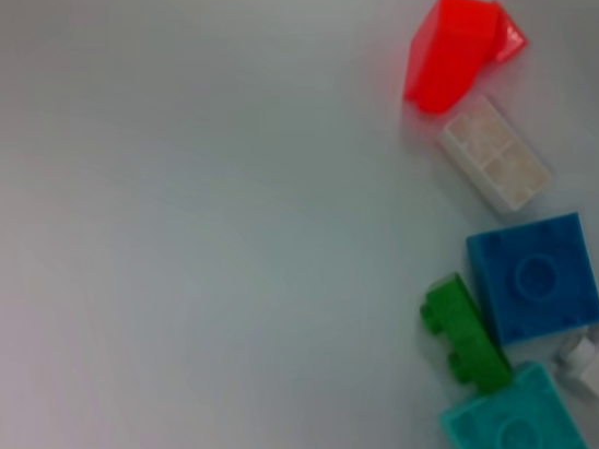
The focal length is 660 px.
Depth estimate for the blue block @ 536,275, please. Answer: 7.3 inches
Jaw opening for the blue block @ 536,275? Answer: 1.3 inches
